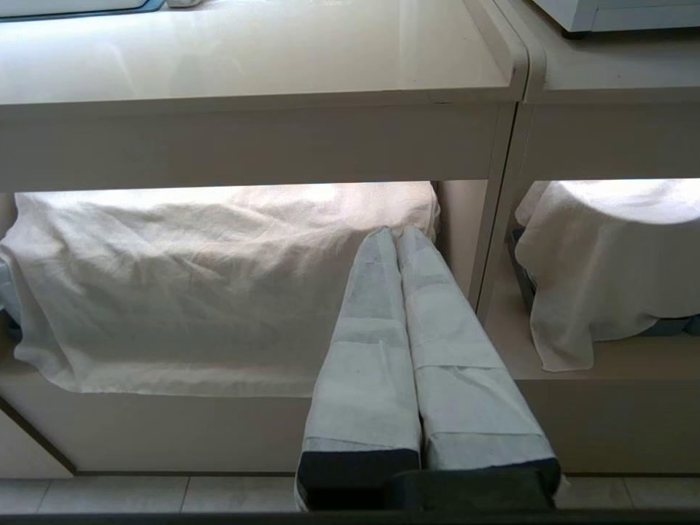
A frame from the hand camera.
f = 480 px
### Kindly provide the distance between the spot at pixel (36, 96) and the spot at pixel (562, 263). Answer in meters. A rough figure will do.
0.76 m

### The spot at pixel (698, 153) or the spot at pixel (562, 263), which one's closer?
the spot at pixel (698, 153)

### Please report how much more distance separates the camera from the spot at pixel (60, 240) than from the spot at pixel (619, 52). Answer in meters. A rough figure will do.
0.32 m

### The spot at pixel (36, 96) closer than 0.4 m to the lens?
no

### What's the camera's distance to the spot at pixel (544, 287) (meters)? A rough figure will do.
0.84 m

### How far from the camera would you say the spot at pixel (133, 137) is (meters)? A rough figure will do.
0.49 m

